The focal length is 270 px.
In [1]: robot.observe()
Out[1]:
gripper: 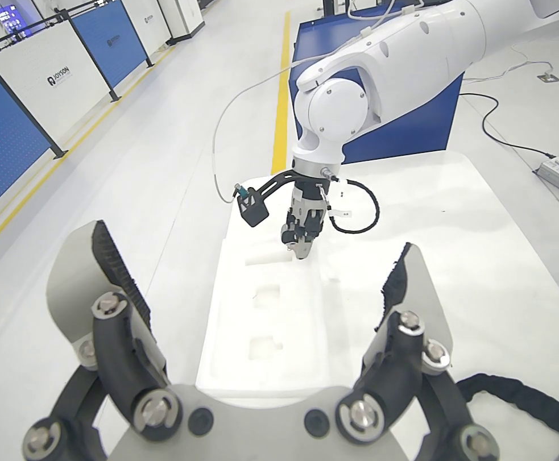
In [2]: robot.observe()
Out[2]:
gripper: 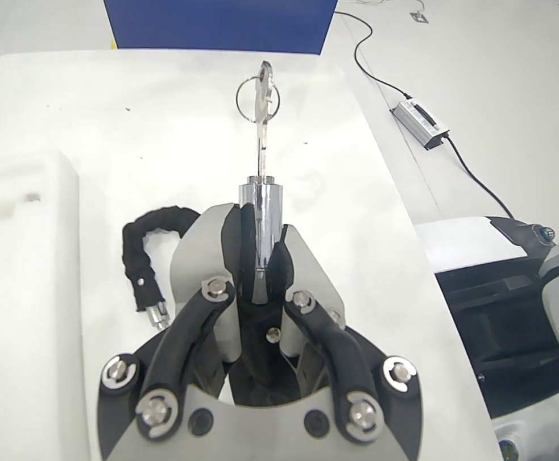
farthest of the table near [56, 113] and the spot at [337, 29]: the spot at [337, 29]
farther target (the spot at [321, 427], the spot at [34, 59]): the spot at [34, 59]
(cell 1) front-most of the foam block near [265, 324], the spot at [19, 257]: the foam block near [265, 324]
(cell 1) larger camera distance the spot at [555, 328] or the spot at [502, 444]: the spot at [555, 328]
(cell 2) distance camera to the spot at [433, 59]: 1.77 m
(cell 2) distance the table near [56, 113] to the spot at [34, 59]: 0.14 m
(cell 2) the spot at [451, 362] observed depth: 0.29 m
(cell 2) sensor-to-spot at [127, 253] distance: 0.26 m
